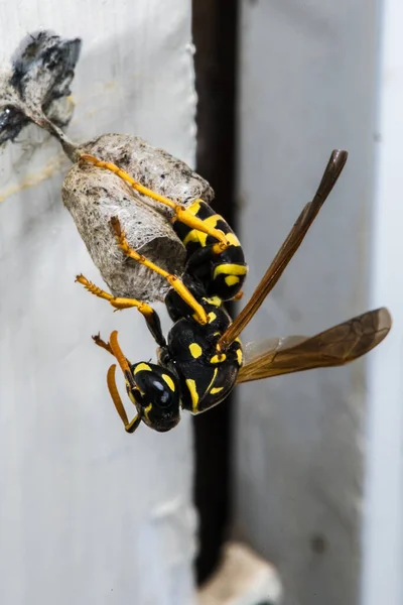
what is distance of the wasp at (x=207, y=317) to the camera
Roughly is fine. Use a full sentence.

The wasp at (x=207, y=317) is at a depth of 3 inches.

